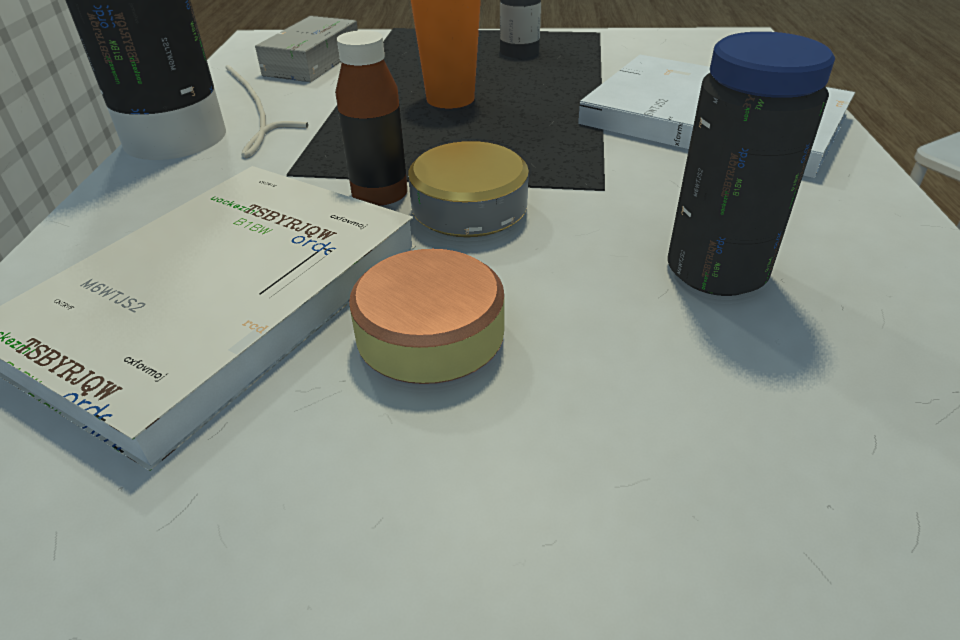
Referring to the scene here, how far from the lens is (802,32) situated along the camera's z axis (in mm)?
3634

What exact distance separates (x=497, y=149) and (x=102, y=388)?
0.30 m

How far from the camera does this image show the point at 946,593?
0.867ft

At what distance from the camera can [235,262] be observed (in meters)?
0.41

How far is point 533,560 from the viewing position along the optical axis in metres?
0.28

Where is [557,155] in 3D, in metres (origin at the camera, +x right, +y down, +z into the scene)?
(0.065, -0.137, 0.556)

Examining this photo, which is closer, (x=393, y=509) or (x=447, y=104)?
(x=393, y=509)

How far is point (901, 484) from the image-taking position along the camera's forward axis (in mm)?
304

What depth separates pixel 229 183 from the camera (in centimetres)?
48.3

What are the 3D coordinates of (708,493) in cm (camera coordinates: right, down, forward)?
(10.3, 7.8, 30.2)

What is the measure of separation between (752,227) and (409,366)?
20.5 centimetres

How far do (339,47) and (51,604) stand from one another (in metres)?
0.35

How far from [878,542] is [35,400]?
0.41m

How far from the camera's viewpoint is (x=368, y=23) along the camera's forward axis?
153.52 inches

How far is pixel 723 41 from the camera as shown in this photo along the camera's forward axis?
1.147 ft

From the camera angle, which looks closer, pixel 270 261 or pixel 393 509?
pixel 393 509

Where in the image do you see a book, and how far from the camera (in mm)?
(192, 308), 373 mm

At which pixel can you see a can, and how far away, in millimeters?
[428, 315], 347 millimeters
